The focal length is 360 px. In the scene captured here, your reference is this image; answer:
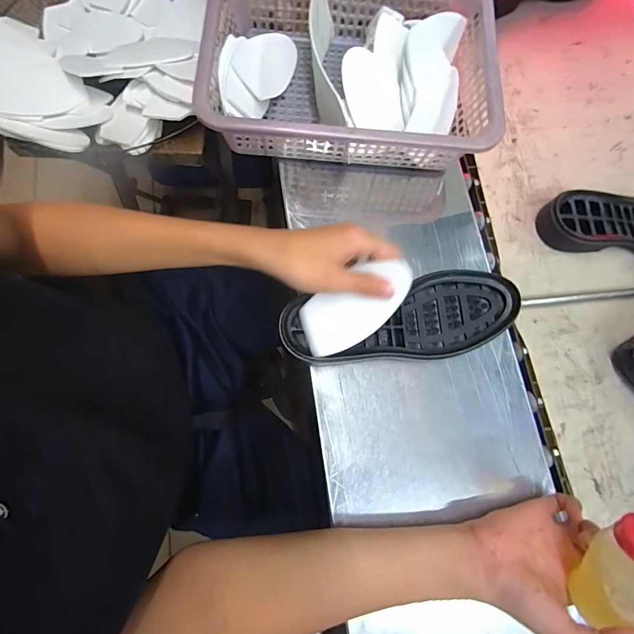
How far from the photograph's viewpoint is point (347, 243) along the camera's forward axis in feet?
1.021

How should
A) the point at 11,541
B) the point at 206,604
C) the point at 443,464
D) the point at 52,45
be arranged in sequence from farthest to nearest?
the point at 52,45
the point at 443,464
the point at 206,604
the point at 11,541

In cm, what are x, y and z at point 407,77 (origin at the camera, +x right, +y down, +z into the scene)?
(10.2, -27.1, 40.3)

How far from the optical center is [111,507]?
23.9cm

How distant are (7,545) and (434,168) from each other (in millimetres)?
491

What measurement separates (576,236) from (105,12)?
2.509ft

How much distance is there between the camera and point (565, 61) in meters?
0.545

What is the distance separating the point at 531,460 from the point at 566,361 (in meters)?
0.132

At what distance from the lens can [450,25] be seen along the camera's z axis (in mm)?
423

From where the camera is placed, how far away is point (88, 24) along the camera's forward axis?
1.829ft

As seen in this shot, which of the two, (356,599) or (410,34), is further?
(410,34)

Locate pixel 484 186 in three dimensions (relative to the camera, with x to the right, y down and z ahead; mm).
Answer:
(224, -176, 485)

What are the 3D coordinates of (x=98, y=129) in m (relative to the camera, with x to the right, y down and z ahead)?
(-0.309, -0.266, 0.494)

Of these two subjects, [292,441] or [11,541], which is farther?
[292,441]

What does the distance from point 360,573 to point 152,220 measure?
13.80 inches

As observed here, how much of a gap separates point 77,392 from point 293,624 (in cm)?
24.1

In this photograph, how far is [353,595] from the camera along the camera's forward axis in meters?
0.307

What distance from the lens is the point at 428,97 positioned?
1.354 ft

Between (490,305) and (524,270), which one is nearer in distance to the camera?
(490,305)

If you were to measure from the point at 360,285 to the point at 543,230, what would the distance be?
295mm

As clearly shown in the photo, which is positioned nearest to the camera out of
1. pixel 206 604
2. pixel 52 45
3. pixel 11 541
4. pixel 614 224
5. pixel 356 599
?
pixel 11 541

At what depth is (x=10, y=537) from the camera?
0.566 feet

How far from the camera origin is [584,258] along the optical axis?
0.474 metres
